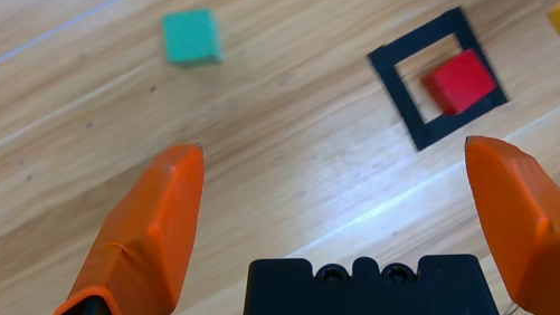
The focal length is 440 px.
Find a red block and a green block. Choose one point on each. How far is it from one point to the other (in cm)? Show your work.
Red block: pixel (462, 80), depth ≈ 37.4 cm
Green block: pixel (191, 32), depth ≈ 36.5 cm
Offset in the image plane ≈ 23.1 cm
Depth offset = 37.4 - 36.5 = 0.9 cm
Total distance = sqrt(offset in the image plane^2 + depth offset^2) = sqrt(23.1^2 + 0.9^2) = 23.1 cm
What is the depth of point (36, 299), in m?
0.397
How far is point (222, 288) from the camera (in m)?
0.405
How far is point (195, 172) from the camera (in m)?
0.129
